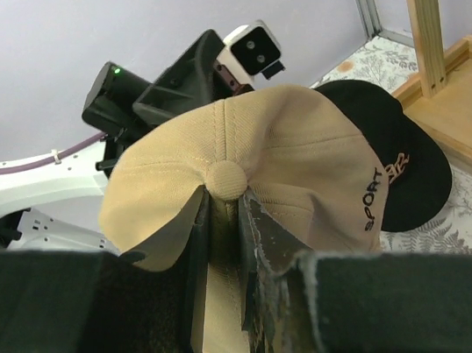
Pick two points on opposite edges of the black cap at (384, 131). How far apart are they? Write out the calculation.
True span ≈ 22.5 cm
Edge pixels: (361, 81), (427, 221)
Span in pixels = √((427 - 361)² + (221 - 81)²) = 155 px
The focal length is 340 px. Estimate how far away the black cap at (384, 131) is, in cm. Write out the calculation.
Depth = focal length × true span / span in pixels = 340 × 22.5 / 155 = 49.4 cm
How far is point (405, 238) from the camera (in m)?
0.544
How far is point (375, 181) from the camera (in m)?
0.187
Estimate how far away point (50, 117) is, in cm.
73.4
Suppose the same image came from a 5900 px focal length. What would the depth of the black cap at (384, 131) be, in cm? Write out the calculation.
Depth = focal length × true span / span in pixels = 5900 × 22.5 / 155 = 856.5 cm
